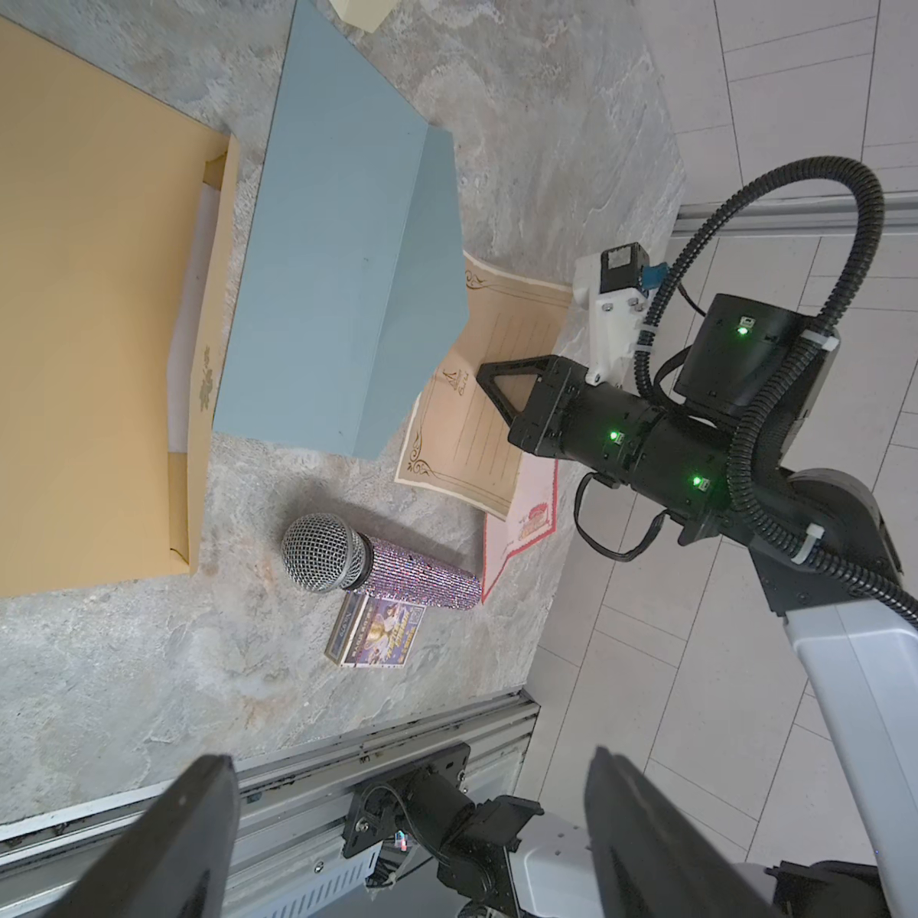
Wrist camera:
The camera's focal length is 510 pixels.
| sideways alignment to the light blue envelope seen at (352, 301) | 4.1 centimeters to the left |
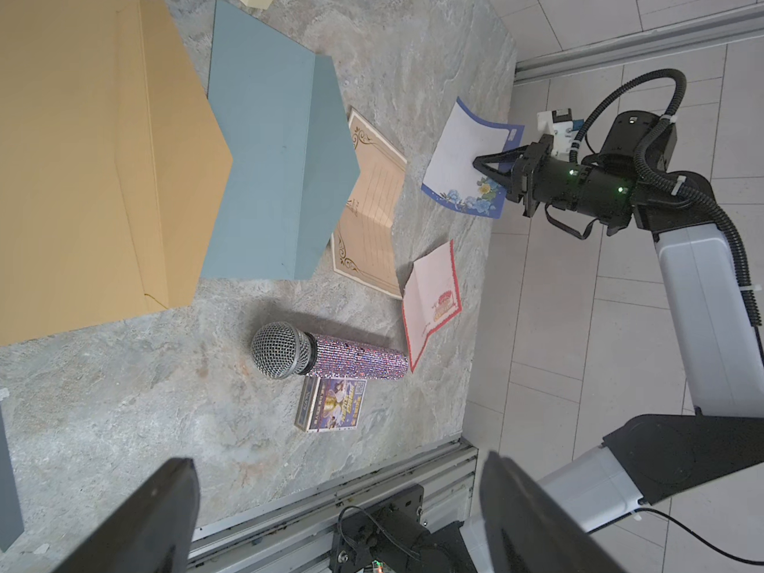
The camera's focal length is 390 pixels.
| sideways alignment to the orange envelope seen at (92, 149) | 17.1 centimeters to the left |
